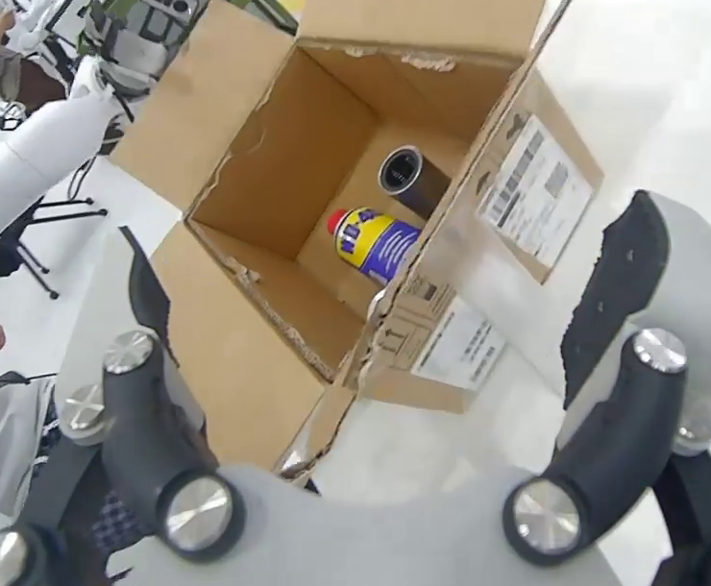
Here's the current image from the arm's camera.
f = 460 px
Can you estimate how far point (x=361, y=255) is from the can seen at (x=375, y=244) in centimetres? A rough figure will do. 2 cm
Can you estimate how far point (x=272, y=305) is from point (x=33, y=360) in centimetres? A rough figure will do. 262 cm
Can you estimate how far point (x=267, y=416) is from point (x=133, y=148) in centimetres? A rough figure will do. 38 cm
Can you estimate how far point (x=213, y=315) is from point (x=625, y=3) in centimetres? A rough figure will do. 48 cm
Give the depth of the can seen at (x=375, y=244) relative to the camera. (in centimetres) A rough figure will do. 42 cm
